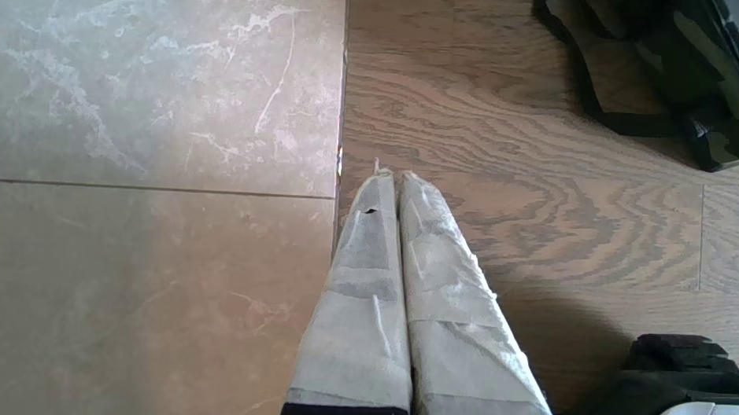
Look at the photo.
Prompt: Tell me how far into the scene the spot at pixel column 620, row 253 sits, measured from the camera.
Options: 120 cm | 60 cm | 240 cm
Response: 60 cm

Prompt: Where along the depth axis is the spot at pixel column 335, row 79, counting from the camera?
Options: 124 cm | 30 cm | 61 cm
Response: 61 cm

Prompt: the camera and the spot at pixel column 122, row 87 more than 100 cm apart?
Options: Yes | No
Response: No

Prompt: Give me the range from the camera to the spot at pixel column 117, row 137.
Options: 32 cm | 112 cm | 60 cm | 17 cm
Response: 60 cm

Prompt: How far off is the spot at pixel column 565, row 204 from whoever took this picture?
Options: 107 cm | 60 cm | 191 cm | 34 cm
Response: 60 cm

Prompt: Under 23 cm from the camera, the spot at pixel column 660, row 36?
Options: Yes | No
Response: No

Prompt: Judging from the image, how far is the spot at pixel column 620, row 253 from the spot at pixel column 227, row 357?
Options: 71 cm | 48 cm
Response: 48 cm

